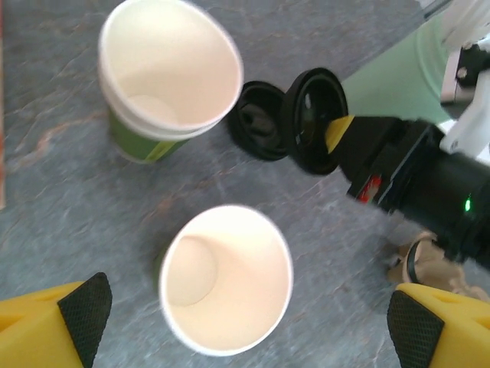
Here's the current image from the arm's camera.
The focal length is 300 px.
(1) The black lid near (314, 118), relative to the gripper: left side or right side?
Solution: right
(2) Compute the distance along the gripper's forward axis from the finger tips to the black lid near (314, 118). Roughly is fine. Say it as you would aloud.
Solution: twenty centimetres
